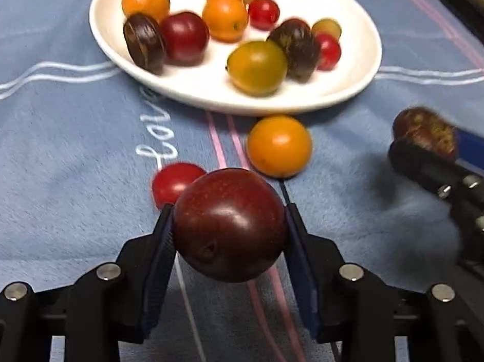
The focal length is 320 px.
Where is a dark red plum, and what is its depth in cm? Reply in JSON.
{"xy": [229, 224], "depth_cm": 9.7}
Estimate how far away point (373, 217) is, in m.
0.184
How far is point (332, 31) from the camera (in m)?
0.264
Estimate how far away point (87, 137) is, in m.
0.193
